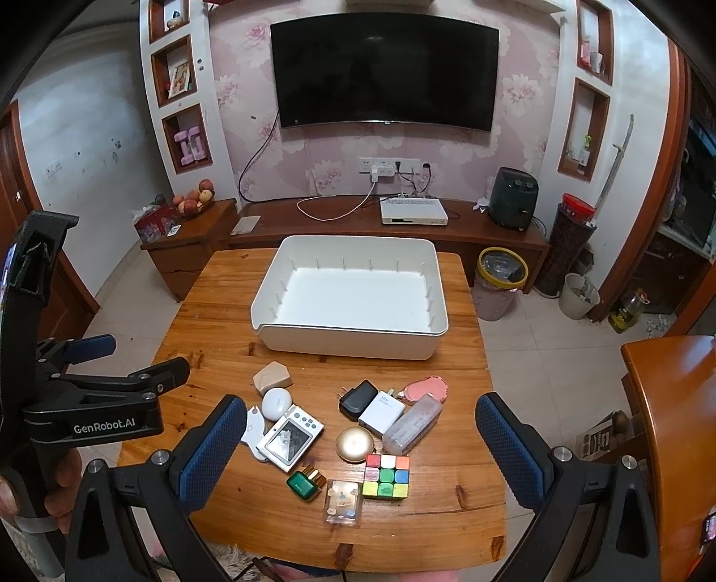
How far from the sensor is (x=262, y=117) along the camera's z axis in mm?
1089

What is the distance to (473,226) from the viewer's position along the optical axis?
1.247 meters

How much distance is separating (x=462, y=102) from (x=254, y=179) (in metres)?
1.201

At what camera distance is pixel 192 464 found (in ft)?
0.221

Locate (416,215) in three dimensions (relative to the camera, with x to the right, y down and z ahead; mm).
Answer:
(254, -476, 1223)

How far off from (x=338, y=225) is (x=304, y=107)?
63.8 centimetres

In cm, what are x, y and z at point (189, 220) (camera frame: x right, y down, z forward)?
(-93.2, -52.1, 120.9)

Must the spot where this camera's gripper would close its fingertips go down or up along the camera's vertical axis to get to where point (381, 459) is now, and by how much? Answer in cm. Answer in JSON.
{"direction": "down", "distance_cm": 13.3}

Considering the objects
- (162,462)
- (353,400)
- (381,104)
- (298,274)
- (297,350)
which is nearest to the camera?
(162,462)

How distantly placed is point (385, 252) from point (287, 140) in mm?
1119

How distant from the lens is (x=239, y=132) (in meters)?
1.142

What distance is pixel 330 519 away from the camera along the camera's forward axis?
271 mm

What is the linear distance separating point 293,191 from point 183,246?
2.262 feet

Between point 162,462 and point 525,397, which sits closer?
point 162,462

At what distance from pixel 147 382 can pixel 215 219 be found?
1349mm

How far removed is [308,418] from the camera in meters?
0.364

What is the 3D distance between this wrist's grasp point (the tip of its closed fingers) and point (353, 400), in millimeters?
265

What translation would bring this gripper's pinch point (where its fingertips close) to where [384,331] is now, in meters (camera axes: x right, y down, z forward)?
(0.029, -0.016, 0.252)

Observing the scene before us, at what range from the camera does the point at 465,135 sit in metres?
1.137

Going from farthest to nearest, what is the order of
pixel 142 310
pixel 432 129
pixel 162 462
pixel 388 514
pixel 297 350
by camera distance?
pixel 142 310 > pixel 432 129 > pixel 297 350 > pixel 388 514 > pixel 162 462

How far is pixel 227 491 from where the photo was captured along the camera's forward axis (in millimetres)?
303

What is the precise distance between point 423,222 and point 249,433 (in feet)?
3.791

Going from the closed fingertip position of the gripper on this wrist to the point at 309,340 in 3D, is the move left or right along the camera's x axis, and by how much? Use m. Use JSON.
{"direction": "left", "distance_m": 0.081}

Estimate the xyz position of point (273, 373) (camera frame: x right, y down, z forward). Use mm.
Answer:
(-139, 88, 409)

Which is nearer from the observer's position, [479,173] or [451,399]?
[451,399]

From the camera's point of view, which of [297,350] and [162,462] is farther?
[297,350]

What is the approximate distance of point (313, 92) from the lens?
0.966 metres
